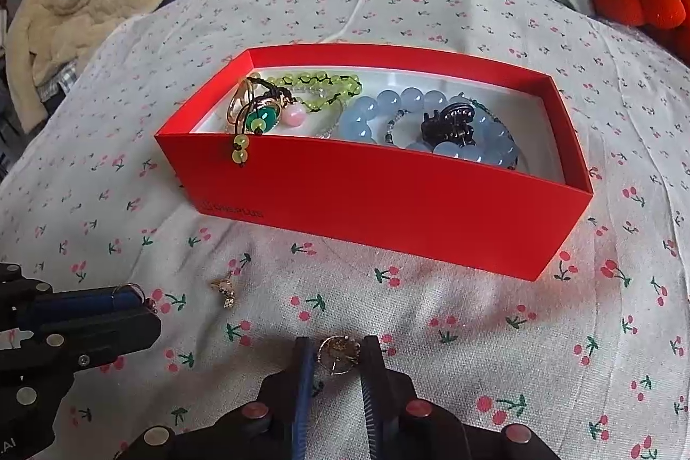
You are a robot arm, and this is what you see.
Kindly provide the distance between the gold openwork charm at (x=339, y=354) and the red box at (x=402, y=203). Answer in mm.
=> approximately 62 mm
Report the depth value at the red box. Answer in mm.
=> approximately 118 mm
Looking at the picture, what's the actual width of the gold openwork charm? Answer in mm.
=> approximately 16 mm
